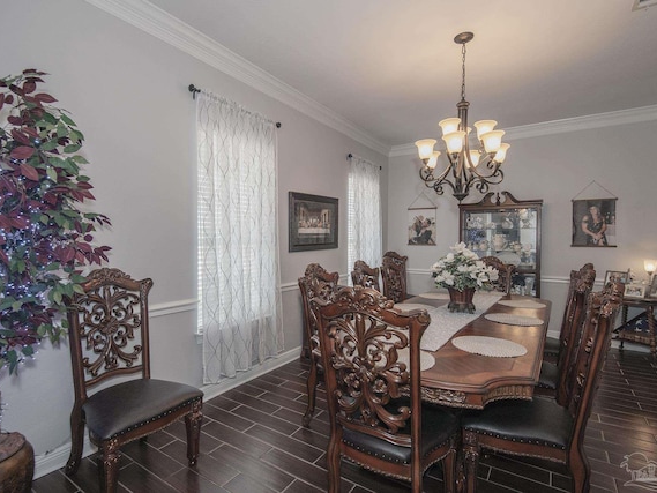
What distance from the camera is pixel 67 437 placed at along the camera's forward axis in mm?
2064

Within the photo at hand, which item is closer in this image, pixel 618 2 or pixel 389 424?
pixel 389 424

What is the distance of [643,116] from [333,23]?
417 centimetres

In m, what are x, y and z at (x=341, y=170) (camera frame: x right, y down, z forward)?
(0.17, -1.03, 4.72)

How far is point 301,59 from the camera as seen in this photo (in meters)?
3.07

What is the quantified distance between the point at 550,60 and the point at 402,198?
308 centimetres

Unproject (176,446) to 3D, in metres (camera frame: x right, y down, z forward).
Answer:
(-1.00, 1.31, 2.25)

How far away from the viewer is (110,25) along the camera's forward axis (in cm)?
224

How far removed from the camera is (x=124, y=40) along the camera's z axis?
2321 mm

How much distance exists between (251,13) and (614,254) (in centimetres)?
497

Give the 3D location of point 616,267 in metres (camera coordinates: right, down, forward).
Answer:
(3.62, 0.26, 4.53)

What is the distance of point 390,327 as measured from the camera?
1.45m

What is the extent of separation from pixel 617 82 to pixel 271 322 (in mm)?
4201

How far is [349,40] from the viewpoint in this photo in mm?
2771

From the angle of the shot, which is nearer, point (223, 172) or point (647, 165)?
point (223, 172)

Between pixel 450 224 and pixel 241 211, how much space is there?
3635 mm

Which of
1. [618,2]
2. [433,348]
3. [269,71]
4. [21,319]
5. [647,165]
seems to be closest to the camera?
[21,319]

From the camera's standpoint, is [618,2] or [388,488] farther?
[618,2]

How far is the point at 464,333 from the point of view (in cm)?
222

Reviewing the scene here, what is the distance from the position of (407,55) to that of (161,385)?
3.13 meters

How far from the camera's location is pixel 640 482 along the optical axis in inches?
78.9

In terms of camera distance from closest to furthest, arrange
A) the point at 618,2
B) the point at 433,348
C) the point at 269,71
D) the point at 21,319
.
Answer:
the point at 21,319
the point at 433,348
the point at 618,2
the point at 269,71

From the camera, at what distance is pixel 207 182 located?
282 cm
